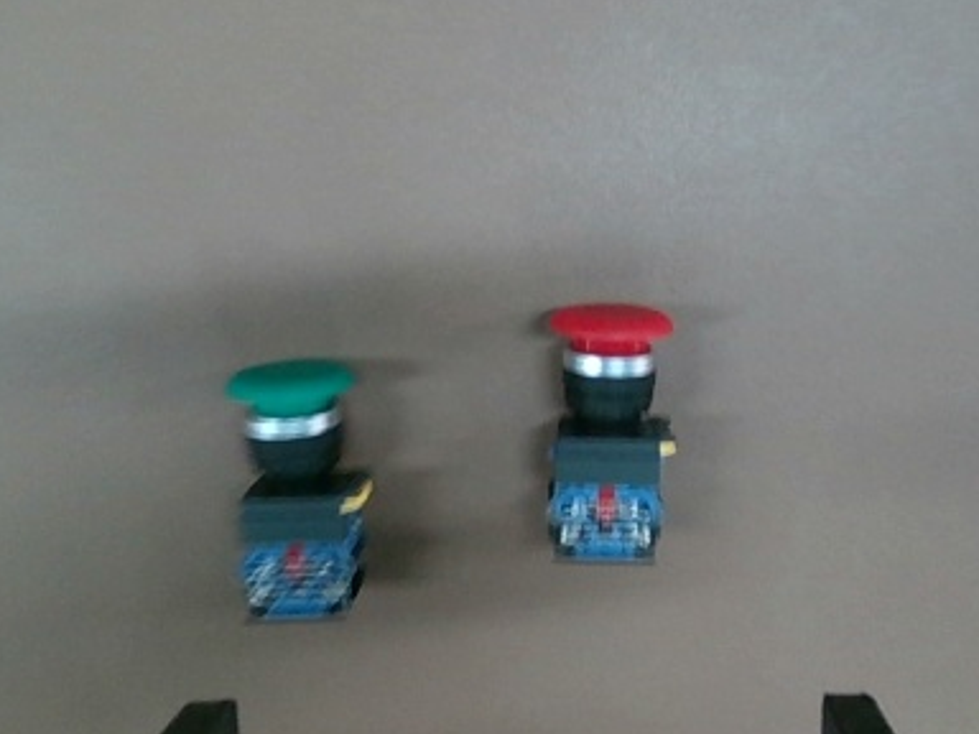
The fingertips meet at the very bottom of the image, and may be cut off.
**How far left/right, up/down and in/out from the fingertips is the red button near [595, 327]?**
right by 12 mm / up by 51 mm / forward by 152 mm

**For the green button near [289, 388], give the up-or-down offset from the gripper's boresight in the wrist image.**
up by 33 mm

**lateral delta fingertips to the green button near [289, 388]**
left by 84 mm

